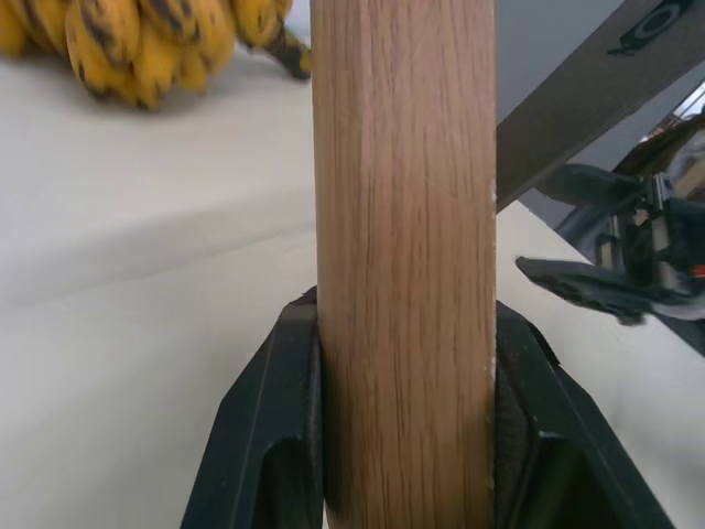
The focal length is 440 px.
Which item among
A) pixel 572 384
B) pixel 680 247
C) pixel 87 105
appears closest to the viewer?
pixel 572 384

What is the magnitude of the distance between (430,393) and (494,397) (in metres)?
0.011

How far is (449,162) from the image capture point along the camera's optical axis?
0.069 m

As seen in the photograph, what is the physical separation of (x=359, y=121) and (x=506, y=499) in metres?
0.062

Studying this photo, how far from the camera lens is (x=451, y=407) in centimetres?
6.8

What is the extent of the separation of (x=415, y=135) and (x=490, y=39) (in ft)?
0.069

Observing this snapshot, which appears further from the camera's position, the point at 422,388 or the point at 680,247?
the point at 680,247

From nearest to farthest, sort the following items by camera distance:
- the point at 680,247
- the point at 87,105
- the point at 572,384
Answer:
the point at 572,384, the point at 680,247, the point at 87,105

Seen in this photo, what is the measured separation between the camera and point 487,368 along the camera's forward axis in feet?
0.226

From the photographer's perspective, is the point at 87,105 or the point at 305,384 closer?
the point at 305,384

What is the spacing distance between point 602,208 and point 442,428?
21.4 cm

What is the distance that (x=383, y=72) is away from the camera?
0.068 m

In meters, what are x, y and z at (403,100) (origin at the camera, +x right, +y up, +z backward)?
(0.008, 0.027, -0.069)

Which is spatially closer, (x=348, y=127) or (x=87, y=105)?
(x=348, y=127)

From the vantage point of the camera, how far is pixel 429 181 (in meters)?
0.069

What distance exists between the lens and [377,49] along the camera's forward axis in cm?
6.8

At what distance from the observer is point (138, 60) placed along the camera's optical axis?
0.321 m

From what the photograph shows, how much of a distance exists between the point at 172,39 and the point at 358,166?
1.067ft

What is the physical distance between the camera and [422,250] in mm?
68

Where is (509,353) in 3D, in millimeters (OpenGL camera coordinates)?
(26, -14, -72)

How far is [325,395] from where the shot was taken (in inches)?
2.94

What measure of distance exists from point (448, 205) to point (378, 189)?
0.45 inches

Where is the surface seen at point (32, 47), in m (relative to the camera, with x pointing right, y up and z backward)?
(-0.256, 0.176, -0.343)
